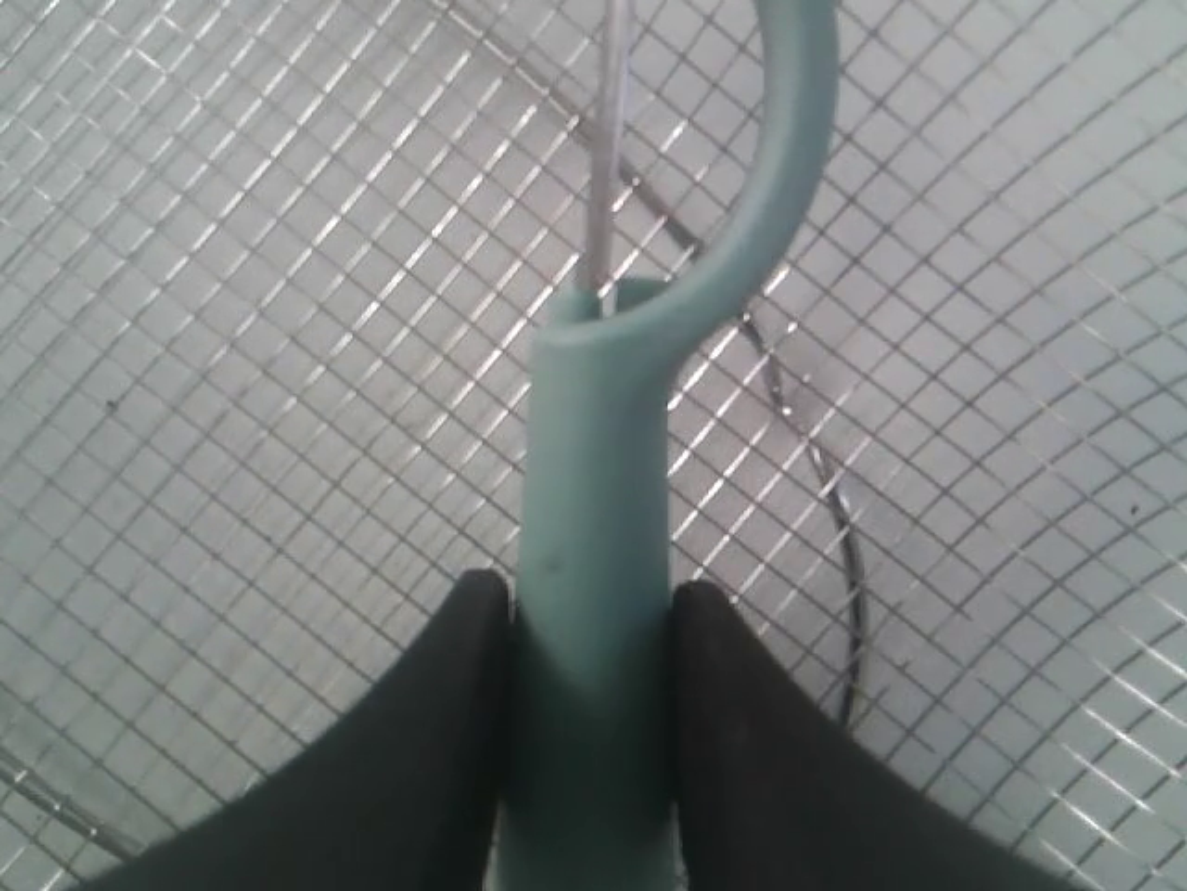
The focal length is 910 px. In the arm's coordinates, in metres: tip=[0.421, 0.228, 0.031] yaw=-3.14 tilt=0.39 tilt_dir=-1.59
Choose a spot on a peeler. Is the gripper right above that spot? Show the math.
Peeler: at (594, 466)
Where the gripper would land: (586, 647)
Offset right in the picture ≈ 0.000 m
Offset up in the picture ≈ 0.024 m
Picture right, in the arm's axes = (cos(yaw), sin(yaw)) = (cos(-3.14), sin(-3.14)) = (-1.000, -0.002)
Picture up, in the arm's axes = (-sin(yaw), cos(yaw)) = (0.002, -1.000)
Move = offset right × picture right + offset up × picture up = 0.000 × (-1.000, -0.002) + 0.024 × (0.002, -1.000) = (0.000, -0.024) m
New position = tip + move = (0.421, 0.228) + (0.000, -0.024) = (0.421, 0.204) m
Length of the move = √(0.000² + (-0.024)²) = 0.024 m
Lined up (within 0.02 m)? 0.024 ≥ 0.02, so no
